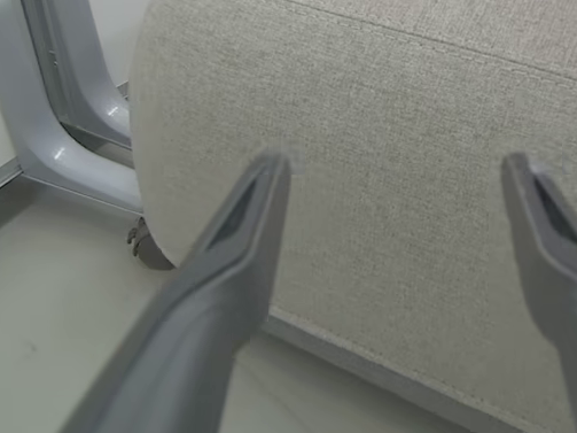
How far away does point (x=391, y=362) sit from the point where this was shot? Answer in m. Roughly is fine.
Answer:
I'd say 0.37 m.
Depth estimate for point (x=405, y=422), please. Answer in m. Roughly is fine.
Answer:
Close to 0.47 m.
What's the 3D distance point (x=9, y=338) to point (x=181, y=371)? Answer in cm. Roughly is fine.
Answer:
That's roughly 53 cm.
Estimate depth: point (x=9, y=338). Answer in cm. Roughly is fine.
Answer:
The camera is 55 cm from point (x=9, y=338).
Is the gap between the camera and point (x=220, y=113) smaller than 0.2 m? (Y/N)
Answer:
N
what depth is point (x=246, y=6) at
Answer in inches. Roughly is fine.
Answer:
Somewhere near 12 in.
